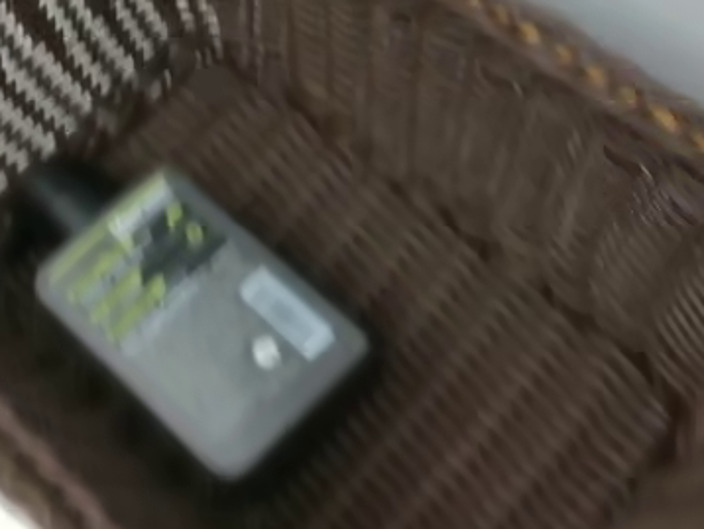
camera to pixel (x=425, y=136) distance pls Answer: approx. 15.2 inches
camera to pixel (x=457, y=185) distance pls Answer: approx. 15.5 inches
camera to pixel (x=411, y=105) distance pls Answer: approx. 15.0 inches
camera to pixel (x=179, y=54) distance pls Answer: approx. 17.2 inches
